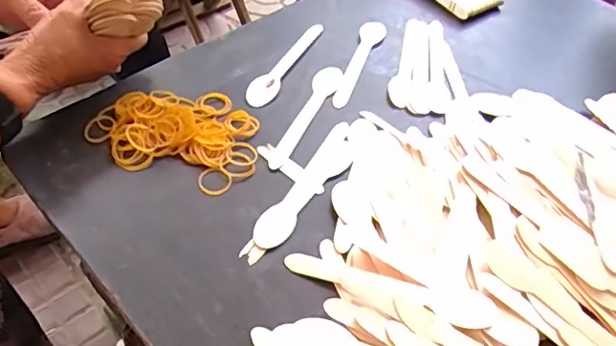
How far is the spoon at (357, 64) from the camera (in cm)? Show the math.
Edge pixels: (380, 22), (332, 105)
True span parallel to the image plane ≈ 10.4 cm
Span in the image = sqrt((380 - 332)^2 + (105 - 22)^2) = 96 px
Focal length ≈ 540 px
Depth = focal length * true span / span in the image = 540 * 10.4 / 96 = 58.5 cm
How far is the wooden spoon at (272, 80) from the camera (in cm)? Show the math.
Edge pixels: (246, 101), (323, 28)
True span parallel to the image plane ≈ 11.3 cm
Span in the image = sqrt((323 - 246)^2 + (101 - 28)^2) = 106 px
Depth = focal length * true span / span in the image = 540 * 11.3 / 106 = 57.6 cm
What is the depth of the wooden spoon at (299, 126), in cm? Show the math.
Edge pixels: (338, 68), (268, 166)
True span parallel to the image plane ≈ 11.8 cm
Span in the image = sqrt((338 - 268)^2 + (166 - 68)^2) = 120 px
Depth = focal length * true span / span in the image = 540 * 11.8 / 120 = 53.1 cm
